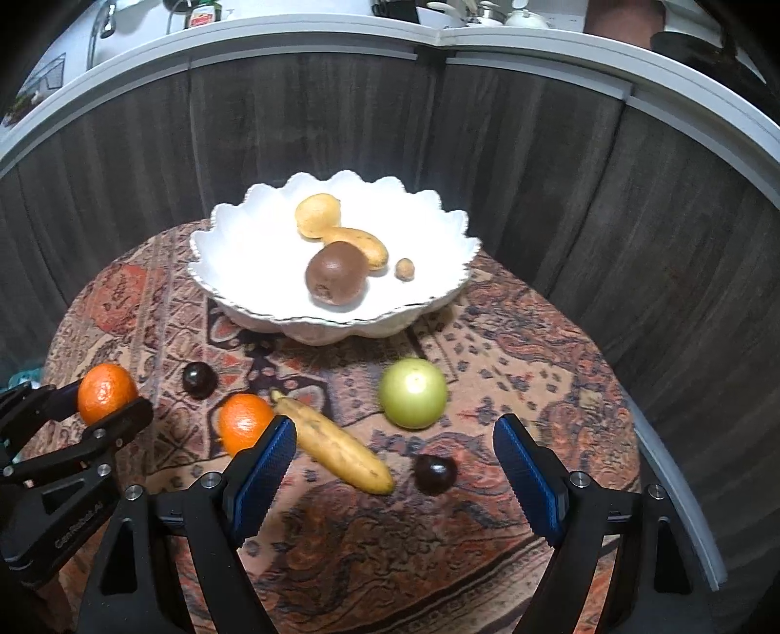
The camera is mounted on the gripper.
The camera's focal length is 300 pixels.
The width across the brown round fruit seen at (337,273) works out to 2.0 inches.
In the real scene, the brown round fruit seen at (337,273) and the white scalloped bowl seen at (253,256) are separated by 5.1 inches, point to point.
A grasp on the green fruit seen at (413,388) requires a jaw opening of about 1.8 inches.
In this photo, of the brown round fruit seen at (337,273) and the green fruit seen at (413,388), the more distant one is the brown round fruit.
